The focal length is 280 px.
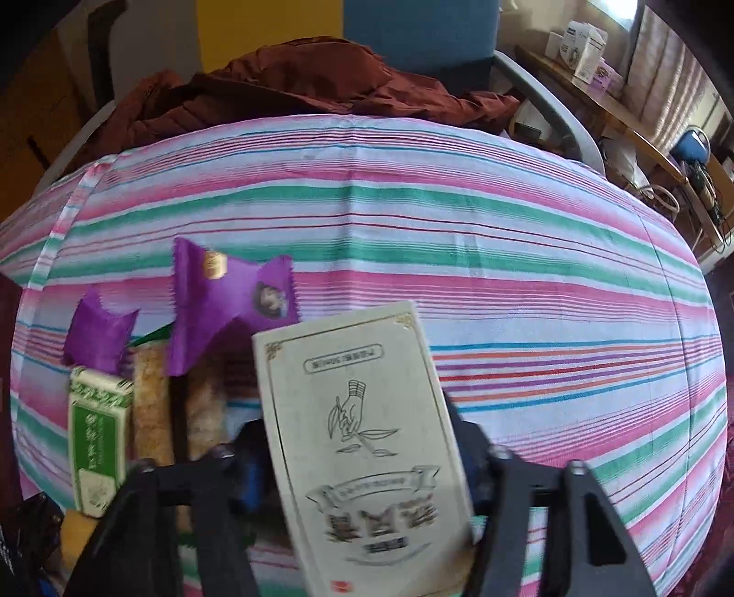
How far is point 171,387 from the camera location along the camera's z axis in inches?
4.09

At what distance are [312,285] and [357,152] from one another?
115 millimetres

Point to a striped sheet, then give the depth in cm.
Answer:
[505,276], 14.8 cm

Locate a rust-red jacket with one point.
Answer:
(298, 78)

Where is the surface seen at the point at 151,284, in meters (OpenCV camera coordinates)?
(-0.132, -0.022, 0.141)

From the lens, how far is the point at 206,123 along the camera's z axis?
257 mm

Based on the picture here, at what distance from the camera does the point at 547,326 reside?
13.7 centimetres

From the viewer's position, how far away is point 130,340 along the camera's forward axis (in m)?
0.128

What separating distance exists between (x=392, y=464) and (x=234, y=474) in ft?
0.154

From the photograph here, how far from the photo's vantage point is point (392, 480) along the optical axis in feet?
0.227

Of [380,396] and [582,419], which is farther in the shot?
[582,419]

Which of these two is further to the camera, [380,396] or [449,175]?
[449,175]

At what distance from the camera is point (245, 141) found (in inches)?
7.50

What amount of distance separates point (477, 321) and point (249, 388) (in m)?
0.118

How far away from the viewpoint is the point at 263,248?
0.495 feet

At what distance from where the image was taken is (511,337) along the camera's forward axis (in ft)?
0.443

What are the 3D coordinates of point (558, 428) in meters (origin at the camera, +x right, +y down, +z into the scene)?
(0.107, 0.058, 0.117)

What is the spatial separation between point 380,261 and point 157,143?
0.297 m

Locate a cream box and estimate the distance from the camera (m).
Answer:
(367, 436), 0.074 m

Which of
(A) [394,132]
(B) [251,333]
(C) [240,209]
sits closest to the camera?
(B) [251,333]
